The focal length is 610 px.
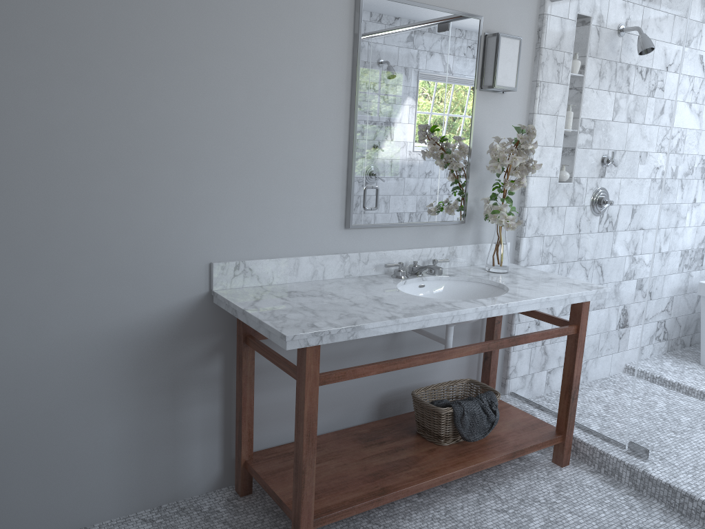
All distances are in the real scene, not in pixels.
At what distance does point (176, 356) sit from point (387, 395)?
111 cm

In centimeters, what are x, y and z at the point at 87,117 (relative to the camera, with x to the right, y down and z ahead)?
(-88, -49, 204)

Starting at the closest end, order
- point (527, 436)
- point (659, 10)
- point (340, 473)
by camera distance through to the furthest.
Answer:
point (340, 473) → point (527, 436) → point (659, 10)

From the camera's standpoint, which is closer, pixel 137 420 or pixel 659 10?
pixel 137 420

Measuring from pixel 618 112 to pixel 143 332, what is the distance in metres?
5.27

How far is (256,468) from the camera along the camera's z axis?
2453mm

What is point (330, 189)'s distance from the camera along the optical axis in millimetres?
2610

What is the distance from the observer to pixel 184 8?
214 cm

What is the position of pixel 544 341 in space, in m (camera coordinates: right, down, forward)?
(1.77, 0.71, 5.63)

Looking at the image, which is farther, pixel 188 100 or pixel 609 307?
pixel 609 307

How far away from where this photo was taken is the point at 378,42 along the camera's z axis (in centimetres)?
257

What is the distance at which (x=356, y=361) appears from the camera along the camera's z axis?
2866mm

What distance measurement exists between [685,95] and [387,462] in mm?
5247

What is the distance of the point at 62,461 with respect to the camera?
221 cm

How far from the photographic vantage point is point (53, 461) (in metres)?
2.19

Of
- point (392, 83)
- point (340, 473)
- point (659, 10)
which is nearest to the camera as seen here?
point (340, 473)

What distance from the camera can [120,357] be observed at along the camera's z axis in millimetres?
2249

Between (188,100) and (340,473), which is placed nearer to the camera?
(188,100)

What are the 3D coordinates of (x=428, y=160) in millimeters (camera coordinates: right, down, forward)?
(354, -485, 2839)

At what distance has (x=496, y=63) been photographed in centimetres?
288

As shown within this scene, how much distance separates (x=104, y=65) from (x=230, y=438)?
1525mm

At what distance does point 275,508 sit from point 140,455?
1.89ft

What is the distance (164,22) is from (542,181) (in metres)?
4.58
